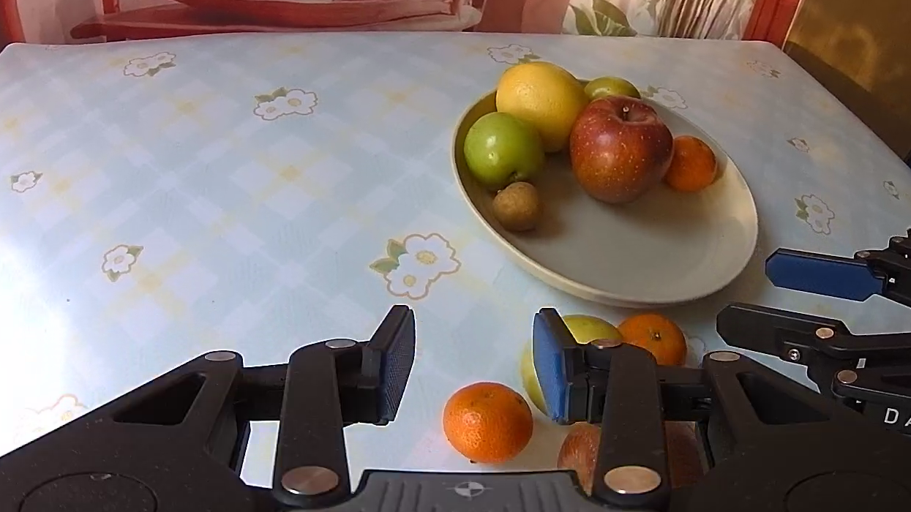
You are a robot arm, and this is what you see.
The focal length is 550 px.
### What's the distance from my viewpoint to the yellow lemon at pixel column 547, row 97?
About 32.4 cm

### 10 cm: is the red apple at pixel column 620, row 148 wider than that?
Nope

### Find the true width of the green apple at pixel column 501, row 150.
About 4.4 cm

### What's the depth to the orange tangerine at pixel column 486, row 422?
About 19.2 cm

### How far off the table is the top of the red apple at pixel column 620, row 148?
About 6.4 cm

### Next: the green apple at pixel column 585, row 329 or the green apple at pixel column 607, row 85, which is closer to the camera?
The green apple at pixel column 585, row 329

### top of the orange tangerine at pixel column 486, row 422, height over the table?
About 2.9 cm

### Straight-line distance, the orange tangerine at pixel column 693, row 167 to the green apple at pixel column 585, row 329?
About 16.8 cm

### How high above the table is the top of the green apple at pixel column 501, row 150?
About 4.6 cm

